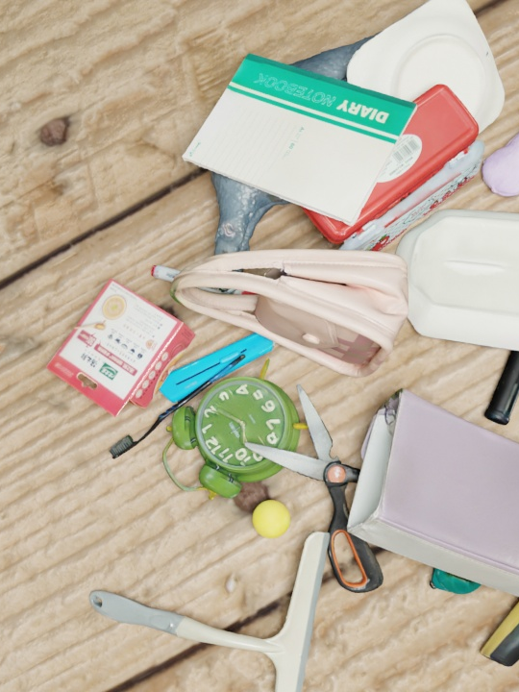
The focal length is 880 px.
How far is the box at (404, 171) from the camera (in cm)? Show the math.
Edge pixels: (325, 237), (462, 103)
Real span across the line of sight ≈ 21.0 cm
Apparent span = √((462 − 325)² + (237 − 103)²) = 192 px
Depth = focal length × real span / apparent span = 880 × 21.0 / 192 = 96.2 cm
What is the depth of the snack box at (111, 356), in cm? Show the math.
Edge pixels: (155, 305), (89, 399)
Real span across the line of sight ≈ 12.8 cm
Apparent span = √((155 − 89)² + (399 − 305)²) = 115 px
Depth = focal length × real span / apparent span = 880 × 12.8 / 115 = 97.9 cm
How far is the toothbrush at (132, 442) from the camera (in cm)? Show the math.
Edge pixels: (110, 454), (244, 360)
Real span across the line of sight ≈ 18.2 cm
Apparent span = √((244 − 110)² + (454 − 360)²) = 164 px
Depth = focal length × real span / apparent span = 880 × 18.2 / 164 = 97.7 cm
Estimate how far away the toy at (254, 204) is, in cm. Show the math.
Edge pixels: (369, 37), (214, 245)
Real span across the line of sight ≈ 29.4 cm
Apparent span = √((369 − 214)² + (245 − 37)²) = 259 px
Depth = focal length × real span / apparent span = 880 × 29.4 / 259 = 99.9 cm
